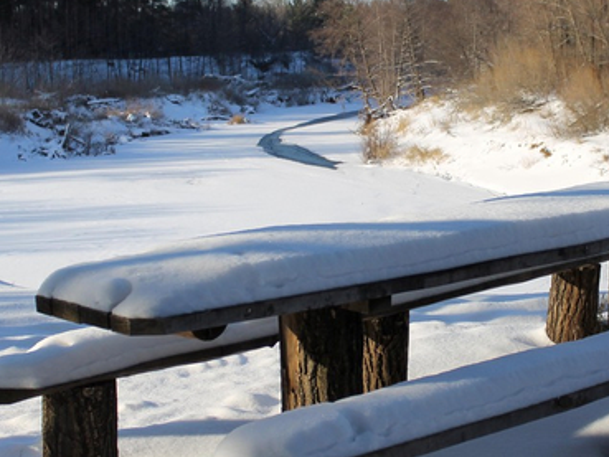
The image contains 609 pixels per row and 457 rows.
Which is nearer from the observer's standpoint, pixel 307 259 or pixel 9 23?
pixel 307 259

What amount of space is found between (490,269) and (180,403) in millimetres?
2180

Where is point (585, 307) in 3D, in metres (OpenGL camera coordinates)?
(1.54, -0.44, -5.12)

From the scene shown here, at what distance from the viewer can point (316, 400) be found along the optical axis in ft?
10.4

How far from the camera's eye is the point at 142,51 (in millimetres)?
56238

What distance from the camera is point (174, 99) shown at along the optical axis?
40.0 m

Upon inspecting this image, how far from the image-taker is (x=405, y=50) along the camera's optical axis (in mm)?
33612

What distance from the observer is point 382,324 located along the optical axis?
13.6 ft

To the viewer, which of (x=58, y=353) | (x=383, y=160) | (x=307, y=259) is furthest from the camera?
(x=383, y=160)

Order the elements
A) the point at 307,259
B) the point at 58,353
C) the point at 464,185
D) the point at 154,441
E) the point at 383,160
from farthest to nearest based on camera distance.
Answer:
the point at 383,160 → the point at 464,185 → the point at 154,441 → the point at 58,353 → the point at 307,259

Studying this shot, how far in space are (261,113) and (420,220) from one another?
1591 inches

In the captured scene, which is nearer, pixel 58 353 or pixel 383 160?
pixel 58 353

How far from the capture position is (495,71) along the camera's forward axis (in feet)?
79.4

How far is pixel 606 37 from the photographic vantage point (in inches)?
885

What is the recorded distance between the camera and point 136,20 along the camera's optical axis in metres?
56.7

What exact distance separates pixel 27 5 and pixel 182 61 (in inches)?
392

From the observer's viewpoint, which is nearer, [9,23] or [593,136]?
[593,136]

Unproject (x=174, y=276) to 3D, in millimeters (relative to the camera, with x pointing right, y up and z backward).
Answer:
(-363, -134, -2741)

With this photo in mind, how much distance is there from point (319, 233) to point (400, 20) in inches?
1254

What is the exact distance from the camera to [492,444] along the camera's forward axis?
380 cm

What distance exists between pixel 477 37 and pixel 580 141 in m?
15.6

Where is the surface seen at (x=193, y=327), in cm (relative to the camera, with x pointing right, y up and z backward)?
(-29, -26, -256)

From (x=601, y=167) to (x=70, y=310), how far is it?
15.0 metres
